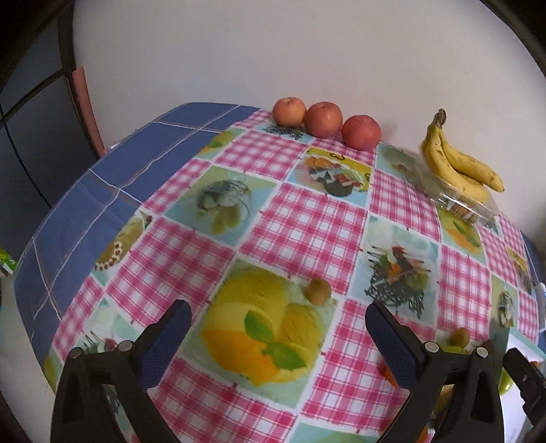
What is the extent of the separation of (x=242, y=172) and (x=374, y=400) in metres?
0.32

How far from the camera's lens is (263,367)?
0.504 feet

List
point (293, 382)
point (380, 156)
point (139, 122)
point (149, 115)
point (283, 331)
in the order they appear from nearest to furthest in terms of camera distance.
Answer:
1. point (293, 382)
2. point (283, 331)
3. point (380, 156)
4. point (149, 115)
5. point (139, 122)

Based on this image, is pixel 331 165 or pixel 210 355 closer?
pixel 210 355

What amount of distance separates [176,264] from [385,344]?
0.20 meters

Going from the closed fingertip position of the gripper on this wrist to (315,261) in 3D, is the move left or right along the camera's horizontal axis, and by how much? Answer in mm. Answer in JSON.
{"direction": "right", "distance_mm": 41}

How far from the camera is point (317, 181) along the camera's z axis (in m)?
0.28

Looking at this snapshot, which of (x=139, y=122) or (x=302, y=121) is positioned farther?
(x=139, y=122)

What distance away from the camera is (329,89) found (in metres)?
0.35

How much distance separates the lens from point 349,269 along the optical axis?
21.1cm

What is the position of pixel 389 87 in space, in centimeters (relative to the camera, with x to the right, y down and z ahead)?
(22.7, -30.8, 29.1)

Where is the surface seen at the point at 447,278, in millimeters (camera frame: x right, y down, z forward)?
(221, 50, 201)

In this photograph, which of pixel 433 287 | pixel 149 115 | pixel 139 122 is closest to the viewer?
pixel 433 287

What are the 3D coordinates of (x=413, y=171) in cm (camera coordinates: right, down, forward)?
(26.7, -13.4, 33.0)

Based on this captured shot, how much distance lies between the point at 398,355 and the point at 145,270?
9.29 inches

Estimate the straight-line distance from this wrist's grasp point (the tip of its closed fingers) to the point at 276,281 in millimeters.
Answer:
70

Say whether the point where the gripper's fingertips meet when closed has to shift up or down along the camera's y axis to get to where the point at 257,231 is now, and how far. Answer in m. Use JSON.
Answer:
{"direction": "up", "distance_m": 0.044}

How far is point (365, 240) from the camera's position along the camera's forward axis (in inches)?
9.04

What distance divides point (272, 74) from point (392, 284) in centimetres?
48.8

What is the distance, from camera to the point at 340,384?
0.14m

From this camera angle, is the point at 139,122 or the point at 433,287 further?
the point at 139,122

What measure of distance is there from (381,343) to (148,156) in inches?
17.18

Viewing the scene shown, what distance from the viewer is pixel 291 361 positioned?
15.8cm

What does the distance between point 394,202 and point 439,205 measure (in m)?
0.11

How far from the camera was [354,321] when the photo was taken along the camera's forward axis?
17.9 cm

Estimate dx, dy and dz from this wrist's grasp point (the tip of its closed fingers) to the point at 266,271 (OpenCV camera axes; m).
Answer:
(-0.010, -0.004, 0.076)

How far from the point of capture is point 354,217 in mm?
247
